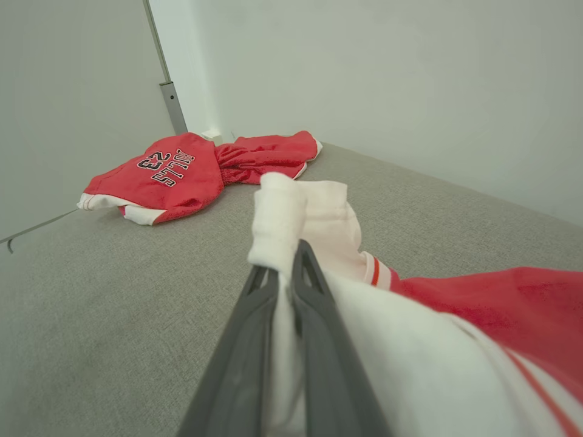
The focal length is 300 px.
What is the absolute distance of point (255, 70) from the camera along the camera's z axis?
82.3 centimetres

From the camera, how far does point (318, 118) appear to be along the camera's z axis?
717 millimetres

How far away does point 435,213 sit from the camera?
0.277 metres

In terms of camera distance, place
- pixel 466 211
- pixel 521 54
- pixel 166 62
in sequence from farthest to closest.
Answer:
1. pixel 166 62
2. pixel 521 54
3. pixel 466 211

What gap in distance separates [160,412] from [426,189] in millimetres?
307

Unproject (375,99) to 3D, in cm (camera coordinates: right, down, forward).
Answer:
(16.1, -22.5, 58.1)

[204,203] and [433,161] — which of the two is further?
[433,161]

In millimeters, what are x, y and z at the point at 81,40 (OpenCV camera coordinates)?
(-561, -475, 820)

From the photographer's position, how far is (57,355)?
0.223 meters

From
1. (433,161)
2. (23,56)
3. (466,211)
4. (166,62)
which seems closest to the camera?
(466,211)

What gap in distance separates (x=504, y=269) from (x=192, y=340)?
23.0 cm

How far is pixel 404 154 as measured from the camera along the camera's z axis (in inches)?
22.80

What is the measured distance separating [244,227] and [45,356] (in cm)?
19.5

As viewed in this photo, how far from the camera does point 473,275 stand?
0.676 feet

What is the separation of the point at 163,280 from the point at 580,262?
33.3 centimetres

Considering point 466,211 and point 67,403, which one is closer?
point 67,403

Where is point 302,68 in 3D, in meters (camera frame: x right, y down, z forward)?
(0.026, -0.336, 0.694)

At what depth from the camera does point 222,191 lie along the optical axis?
380mm

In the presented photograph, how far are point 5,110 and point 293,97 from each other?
0.733 meters

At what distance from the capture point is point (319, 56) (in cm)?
64.6

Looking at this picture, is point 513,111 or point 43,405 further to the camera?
point 513,111

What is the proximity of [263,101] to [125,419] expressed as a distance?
817 mm

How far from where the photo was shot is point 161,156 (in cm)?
39.5
